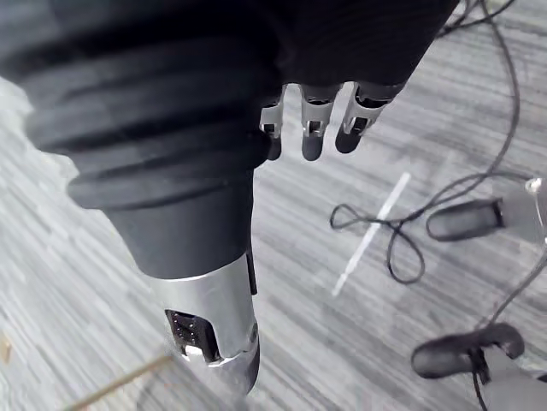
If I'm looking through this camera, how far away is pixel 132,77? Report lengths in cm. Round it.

5 centimetres.

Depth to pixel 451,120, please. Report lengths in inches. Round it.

20 inches.

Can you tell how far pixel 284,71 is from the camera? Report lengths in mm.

65 millimetres.

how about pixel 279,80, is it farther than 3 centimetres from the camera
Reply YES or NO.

YES.

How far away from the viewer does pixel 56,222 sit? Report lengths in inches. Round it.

43 inches.

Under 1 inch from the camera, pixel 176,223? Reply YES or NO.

NO.

